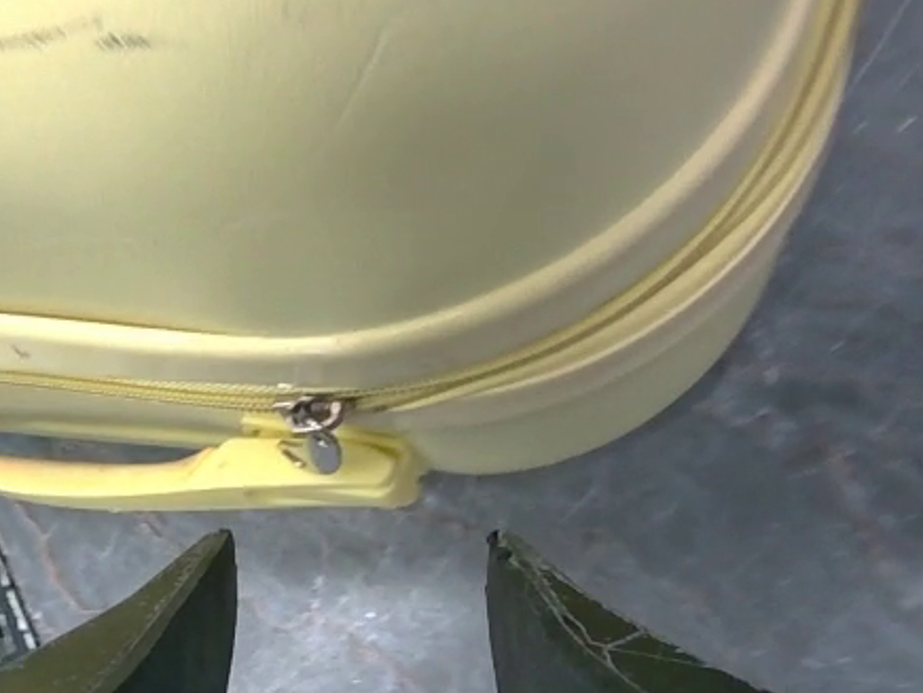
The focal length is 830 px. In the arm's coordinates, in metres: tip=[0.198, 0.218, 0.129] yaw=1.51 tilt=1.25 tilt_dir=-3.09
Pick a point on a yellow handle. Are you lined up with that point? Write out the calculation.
Yellow handle: pixel (236, 473)
Going straight down, the gripper lands at: (492, 626)
Offset right in the picture ≈ -0.045 m
Offset up in the picture ≈ 0.029 m
Picture right, in the arm's axes = (cos(yaw), sin(yaw)) = (cos(1.51), sin(1.51)) = (0.061, 0.998)
Picture up, in the arm's axes = (-sin(yaw), cos(yaw)) = (-0.998, 0.061)
Move = offset right · picture right + offset up · picture up = -0.045 · (0.061, 0.998) + 0.029 · (-0.998, 0.061) = (-0.032, -0.043) m
New position = tip + move = (0.198, 0.218) + (-0.032, -0.043) = (0.166, 0.175) m
Distance to move = √((-0.032)² + (-0.043)²) = 0.054 m
Lined up (within 0.02 m)? 0.054 ≥ 0.02, so no
